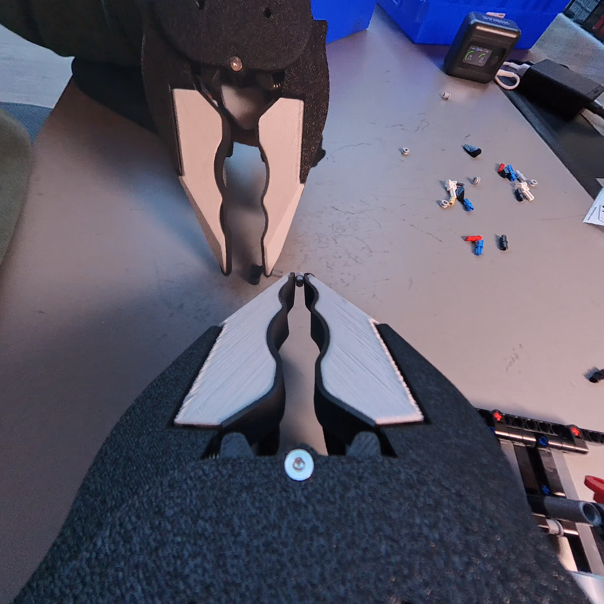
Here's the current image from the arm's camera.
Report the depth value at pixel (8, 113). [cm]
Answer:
roughly 20.7cm
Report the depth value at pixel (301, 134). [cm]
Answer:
roughly 14.2cm
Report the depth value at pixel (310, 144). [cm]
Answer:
roughly 14.4cm
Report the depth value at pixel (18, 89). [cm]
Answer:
roughly 31.7cm
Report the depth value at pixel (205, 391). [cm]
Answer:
roughly 7.1cm
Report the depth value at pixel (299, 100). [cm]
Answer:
roughly 13.6cm
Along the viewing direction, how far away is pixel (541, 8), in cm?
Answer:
roughly 43.0cm
